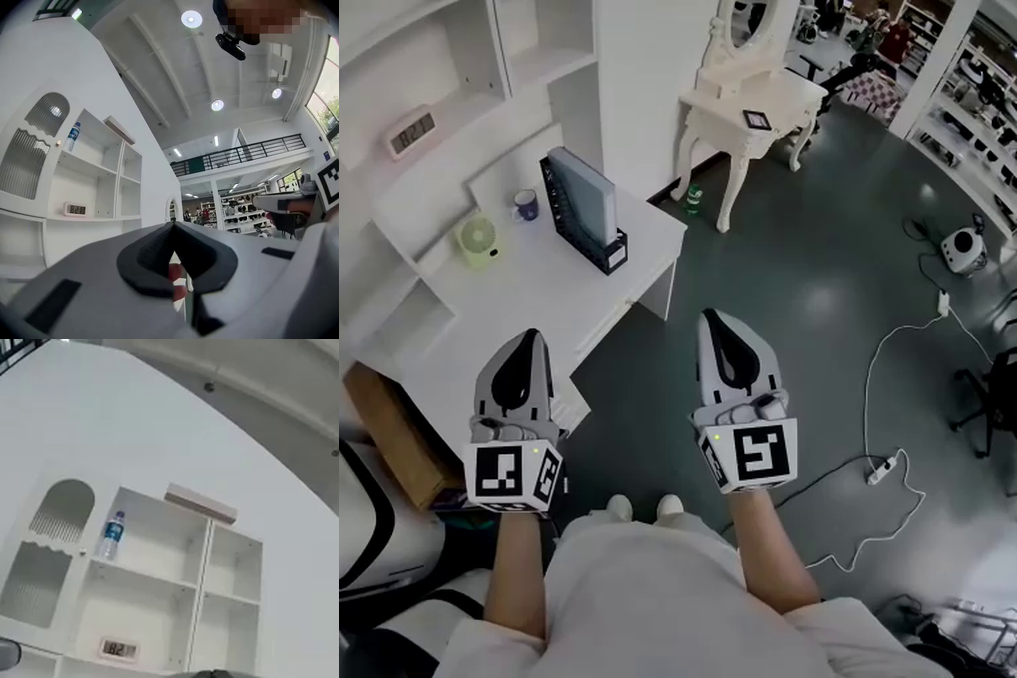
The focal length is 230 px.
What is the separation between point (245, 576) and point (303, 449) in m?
4.89

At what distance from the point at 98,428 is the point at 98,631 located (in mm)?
1134

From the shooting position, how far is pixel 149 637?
0.88 m

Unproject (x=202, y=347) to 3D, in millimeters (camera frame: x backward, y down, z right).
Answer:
(-4320, -3245, 522)

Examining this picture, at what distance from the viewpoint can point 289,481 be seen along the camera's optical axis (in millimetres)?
1666

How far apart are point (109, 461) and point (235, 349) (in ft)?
14.26

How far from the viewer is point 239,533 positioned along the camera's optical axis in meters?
0.97

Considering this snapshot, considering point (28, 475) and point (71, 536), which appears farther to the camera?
point (28, 475)

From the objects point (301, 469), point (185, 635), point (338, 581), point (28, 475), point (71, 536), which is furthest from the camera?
point (301, 469)

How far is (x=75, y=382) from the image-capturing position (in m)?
1.63

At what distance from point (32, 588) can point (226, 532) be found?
796 millimetres

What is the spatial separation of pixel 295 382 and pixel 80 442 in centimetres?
467.9

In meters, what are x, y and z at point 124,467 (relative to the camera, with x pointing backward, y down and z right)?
(-1.302, -0.223, -0.247)

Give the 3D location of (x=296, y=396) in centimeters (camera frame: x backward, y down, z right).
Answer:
(-432.4, -249.4, 253.8)

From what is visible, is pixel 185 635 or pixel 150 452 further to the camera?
pixel 150 452

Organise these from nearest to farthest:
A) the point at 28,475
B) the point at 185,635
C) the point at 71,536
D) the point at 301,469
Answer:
the point at 185,635, the point at 71,536, the point at 28,475, the point at 301,469

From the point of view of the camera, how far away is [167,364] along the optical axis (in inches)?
177.63

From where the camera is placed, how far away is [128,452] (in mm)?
1373

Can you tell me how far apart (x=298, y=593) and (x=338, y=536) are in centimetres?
73.9

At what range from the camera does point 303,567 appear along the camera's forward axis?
1245 mm

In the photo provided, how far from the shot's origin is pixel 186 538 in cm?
115.0

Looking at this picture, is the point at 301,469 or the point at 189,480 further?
the point at 301,469

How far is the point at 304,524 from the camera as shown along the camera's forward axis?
4.768 feet
